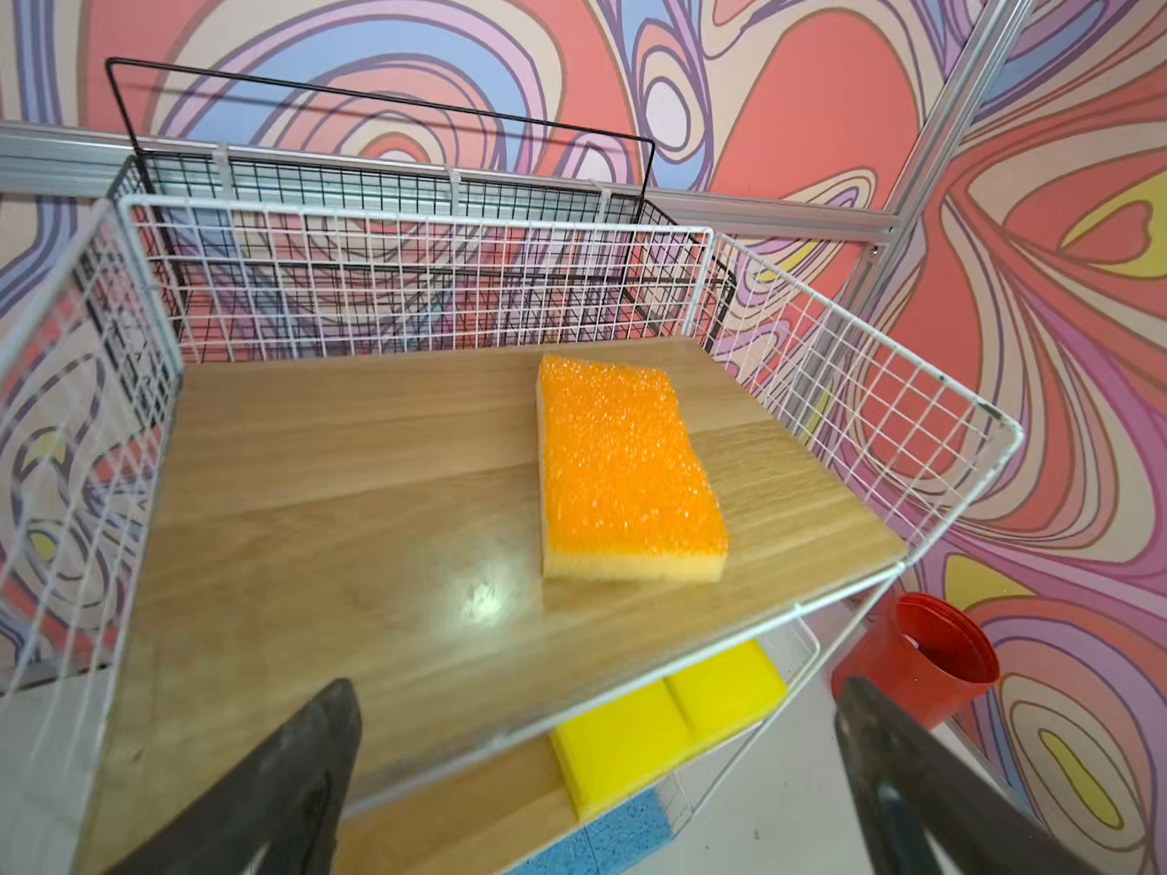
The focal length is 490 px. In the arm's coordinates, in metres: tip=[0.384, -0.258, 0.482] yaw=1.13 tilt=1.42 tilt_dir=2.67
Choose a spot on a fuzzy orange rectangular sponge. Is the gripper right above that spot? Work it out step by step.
Fuzzy orange rectangular sponge: pixel (633, 520)
Spot straight below the gripper: (547, 823)
Offset right in the picture ≈ 0.023 m
Offset up in the picture ≈ 0.084 m
Picture right, in the arm's axes = (cos(yaw), sin(yaw)) = (cos(1.13), sin(1.13)) = (0.427, 0.904)
Picture up, in the arm's axes = (-sin(yaw), cos(yaw)) = (-0.904, 0.427)
Move = offset right · picture right + offset up · picture up = 0.023 · (0.427, 0.904) + 0.084 · (-0.904, 0.427) = (-0.066, 0.057) m
Target = tip + move = (0.384, -0.258) + (-0.066, 0.057) = (0.318, -0.201) m
Length of the move = √((-0.066)² + 0.057²) = 0.087 m
Lined up (within 0.02 m)? 0.087 ≥ 0.02, so no
